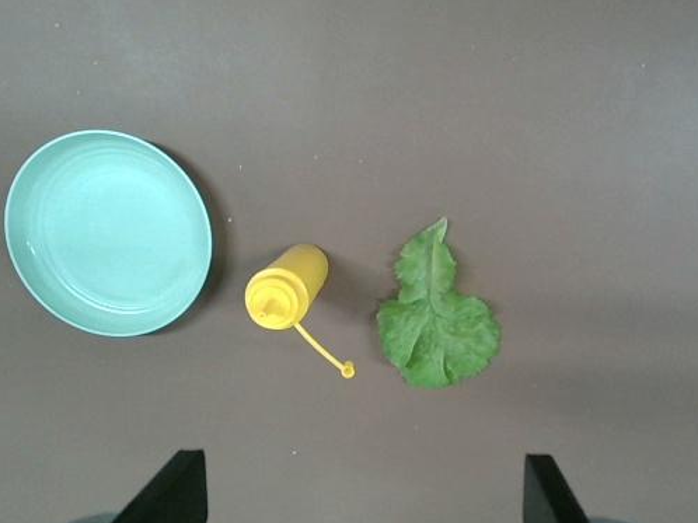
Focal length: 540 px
[request] In this picture, the yellow squeeze bottle at (279, 295) is left of the gripper or right? Format: JSON
[reply] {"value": "left"}
[request] Is the leaf at (438, 333) less than 7 inches from the gripper's fingertips? Format: JSON
[reply] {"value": false}
[request] In the direction the fingers point, how far is the yellow squeeze bottle at (279, 295) ahead of the jaws in inches? Format: JSON
[reply] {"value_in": 9.1}
